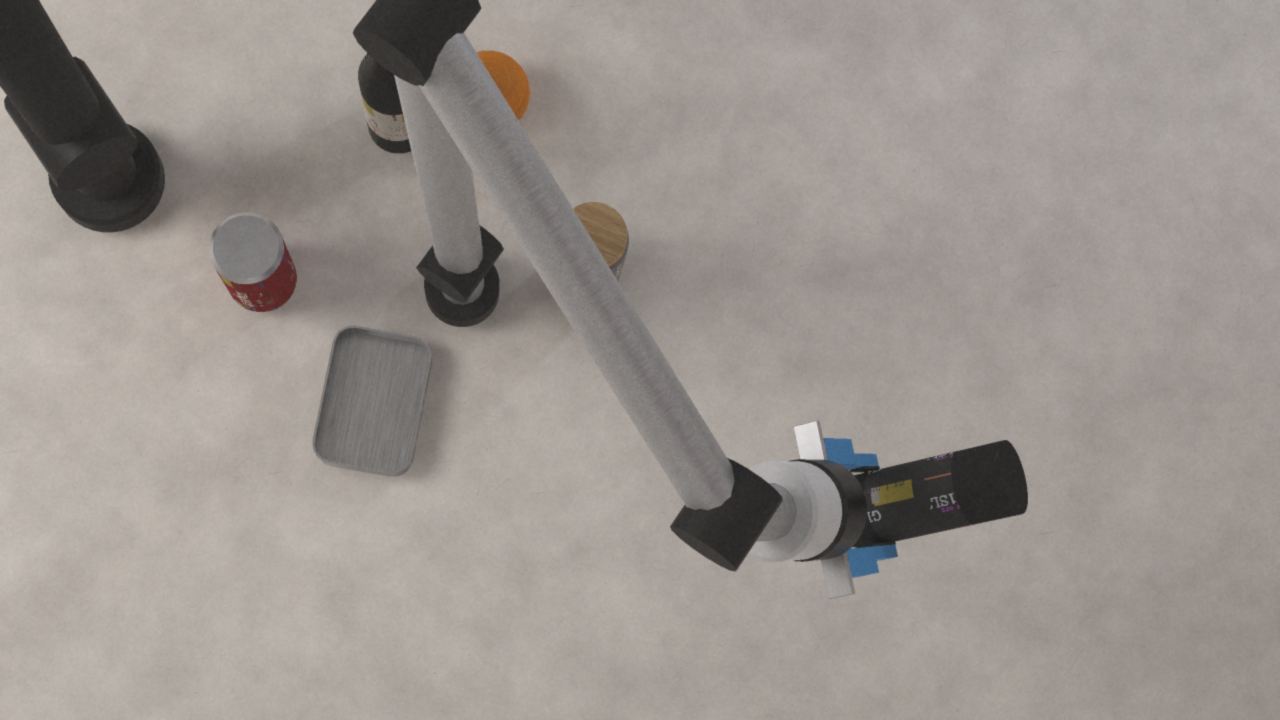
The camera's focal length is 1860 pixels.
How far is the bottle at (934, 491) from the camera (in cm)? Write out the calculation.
Actual size ≈ 5.8 cm
Edges: (927, 458), (943, 530)
Apparent size = √((943 - 927)² + (530 - 458)²) = 74 px
Depth = focal length × actual size / apparent size = 1860 × 5.8 / 74 = 145.8 cm
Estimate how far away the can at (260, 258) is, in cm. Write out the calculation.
Actual size ≈ 6.4 cm
Edges: (221, 278), (286, 246)
Apparent size = √((286 - 221)² + (278 - 246)²) = 72 px
Depth = focal length × actual size / apparent size = 1860 × 6.4 / 72 = 165.3 cm
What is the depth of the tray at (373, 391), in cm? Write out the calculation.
Actual size ≈ 13.5 cm
Edges: (358, 470), (386, 331)
Apparent size = √((386 - 358)² + (470 - 331)²) = 142 px
Depth = focal length × actual size / apparent size = 1860 × 13.5 / 142 = 176.8 cm
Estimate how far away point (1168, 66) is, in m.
1.889
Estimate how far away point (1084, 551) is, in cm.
178.4
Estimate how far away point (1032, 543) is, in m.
1.782
